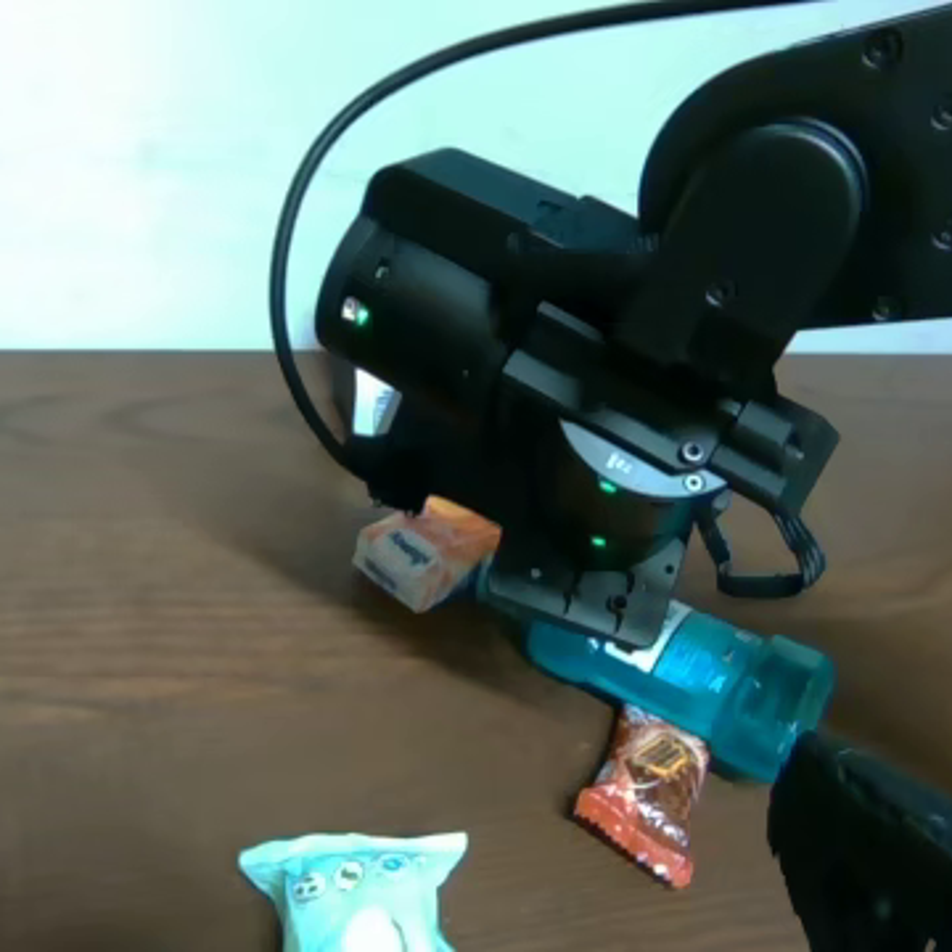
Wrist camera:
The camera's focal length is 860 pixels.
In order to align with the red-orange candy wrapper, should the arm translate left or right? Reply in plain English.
From what I can see, right.

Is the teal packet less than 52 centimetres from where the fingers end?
yep

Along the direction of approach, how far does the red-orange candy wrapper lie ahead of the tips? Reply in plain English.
The red-orange candy wrapper: 19.5 centimetres.

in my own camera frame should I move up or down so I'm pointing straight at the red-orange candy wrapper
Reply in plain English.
Should be down.

